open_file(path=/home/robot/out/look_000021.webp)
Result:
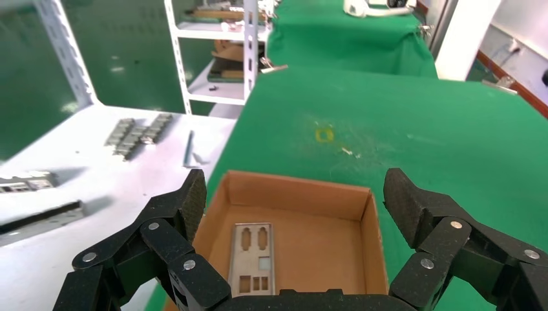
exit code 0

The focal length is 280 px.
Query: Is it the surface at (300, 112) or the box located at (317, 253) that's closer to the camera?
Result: box located at (317, 253)
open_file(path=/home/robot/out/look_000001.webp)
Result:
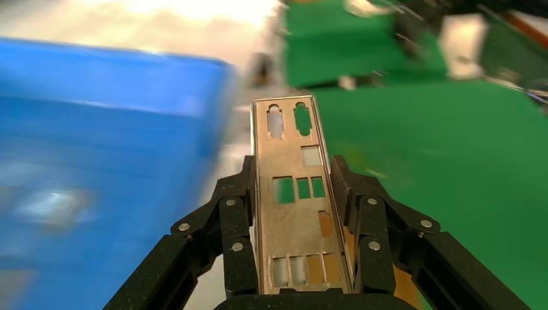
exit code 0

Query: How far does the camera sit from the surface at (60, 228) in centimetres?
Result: 22.9
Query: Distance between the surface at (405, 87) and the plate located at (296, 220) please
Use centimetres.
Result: 76.0
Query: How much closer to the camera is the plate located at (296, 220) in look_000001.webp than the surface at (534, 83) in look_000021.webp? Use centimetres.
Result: 231.1
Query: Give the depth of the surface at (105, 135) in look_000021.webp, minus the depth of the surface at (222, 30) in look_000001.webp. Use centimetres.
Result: 16.7
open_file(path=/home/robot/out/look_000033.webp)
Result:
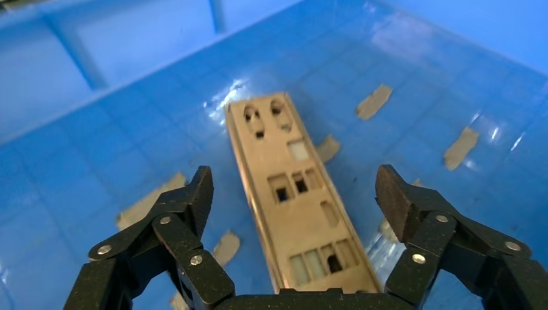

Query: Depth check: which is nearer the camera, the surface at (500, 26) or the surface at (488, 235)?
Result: surface at (488, 235)
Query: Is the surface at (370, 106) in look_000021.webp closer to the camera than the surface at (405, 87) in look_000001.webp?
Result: yes
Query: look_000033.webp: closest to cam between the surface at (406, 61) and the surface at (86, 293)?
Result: surface at (86, 293)
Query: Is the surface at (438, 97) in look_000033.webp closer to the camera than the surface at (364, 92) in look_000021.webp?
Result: yes
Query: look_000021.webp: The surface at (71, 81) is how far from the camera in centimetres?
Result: 74.4
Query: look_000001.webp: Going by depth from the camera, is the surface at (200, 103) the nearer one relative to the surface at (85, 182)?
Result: no
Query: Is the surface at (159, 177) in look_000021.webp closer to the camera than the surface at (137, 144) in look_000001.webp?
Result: no
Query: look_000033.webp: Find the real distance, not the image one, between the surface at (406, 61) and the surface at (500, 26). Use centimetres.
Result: 8.7
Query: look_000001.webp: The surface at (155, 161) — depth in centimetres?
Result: 27.8
